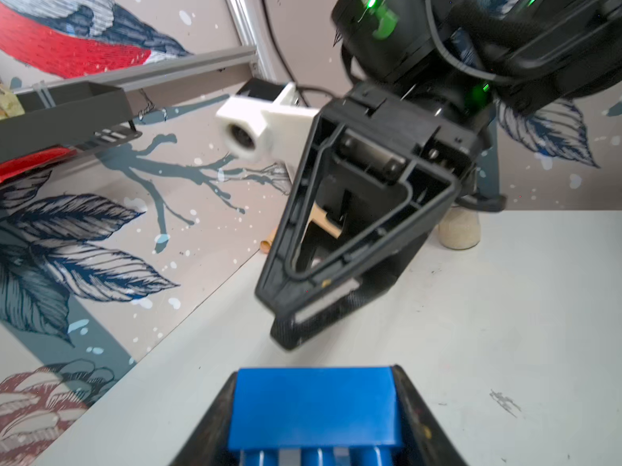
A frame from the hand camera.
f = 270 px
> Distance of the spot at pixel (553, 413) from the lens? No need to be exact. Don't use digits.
twenty-four centimetres
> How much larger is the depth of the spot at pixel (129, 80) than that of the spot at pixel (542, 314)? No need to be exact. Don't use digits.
fourteen centimetres
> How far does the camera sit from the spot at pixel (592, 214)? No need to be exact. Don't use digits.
forty-two centimetres
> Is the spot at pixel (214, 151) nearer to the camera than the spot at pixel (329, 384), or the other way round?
the spot at pixel (329, 384)
